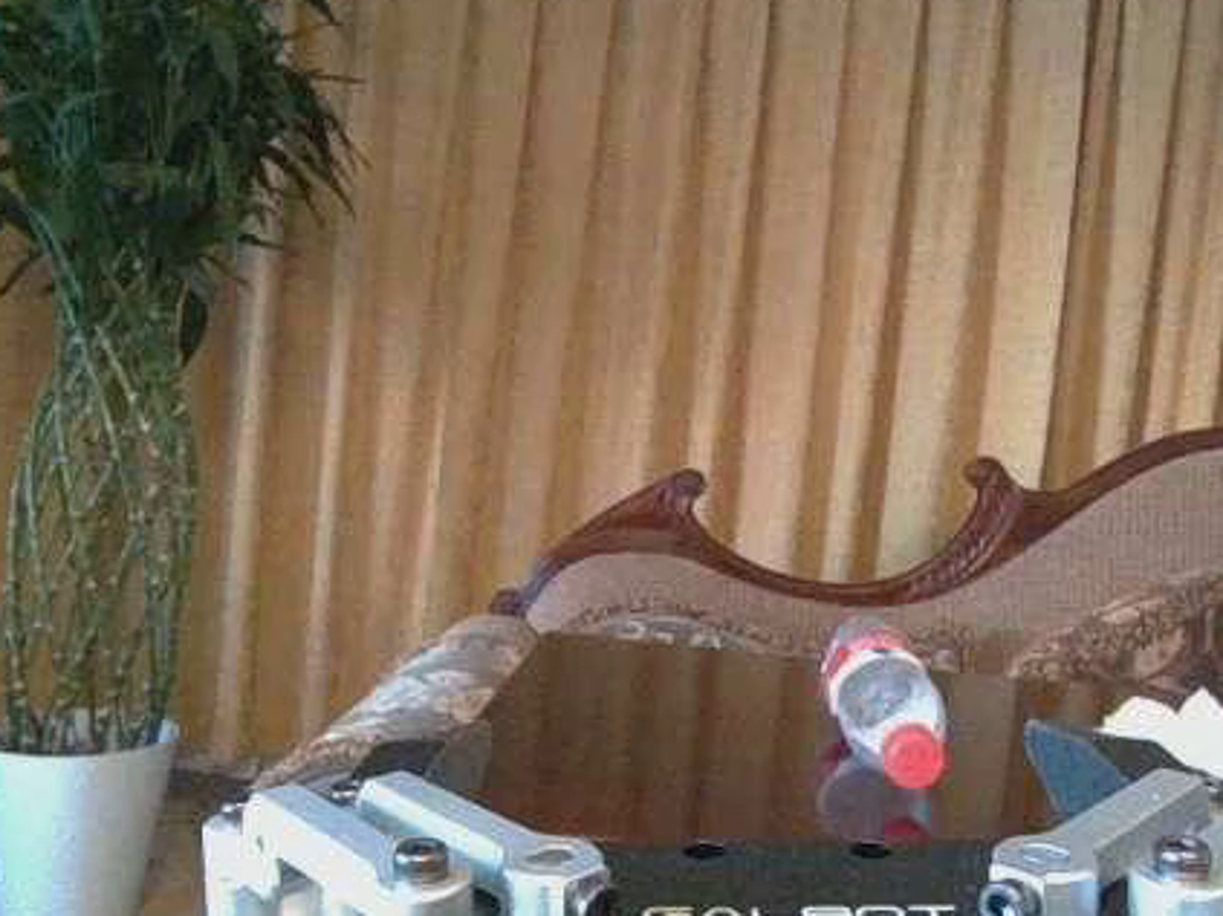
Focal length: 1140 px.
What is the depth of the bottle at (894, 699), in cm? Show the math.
Actual size: about 6.1 cm
Opposite edges: (839, 727), (929, 682)
Size in the image = sqrt((929 - 839)^2 + (727 - 682)^2) = 101 px
Distance from the camera = focal length * actual size / size in the image = 1140 * 6.1 / 101 = 68.9 cm
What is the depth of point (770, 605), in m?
2.091
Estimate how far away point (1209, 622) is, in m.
1.884
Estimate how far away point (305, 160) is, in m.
2.225
